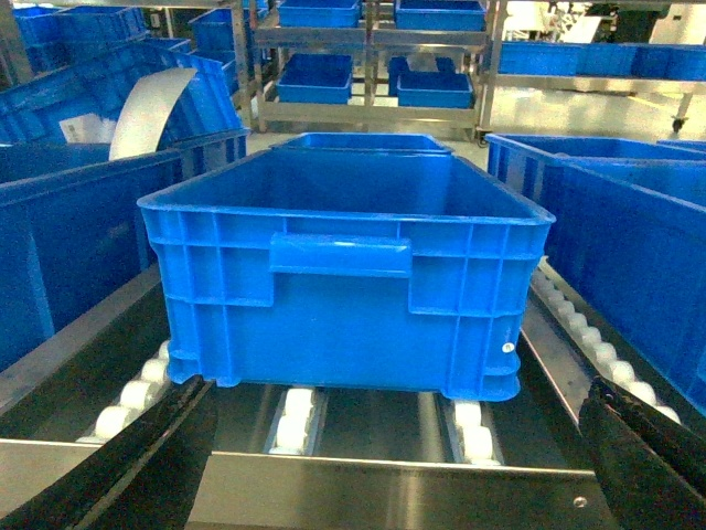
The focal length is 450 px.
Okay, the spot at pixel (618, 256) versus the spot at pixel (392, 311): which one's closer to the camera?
spot at pixel (392, 311)
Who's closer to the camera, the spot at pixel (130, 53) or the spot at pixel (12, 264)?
spot at pixel (12, 264)
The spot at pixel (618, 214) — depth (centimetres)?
51.1
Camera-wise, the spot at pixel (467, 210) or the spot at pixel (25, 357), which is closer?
spot at pixel (25, 357)
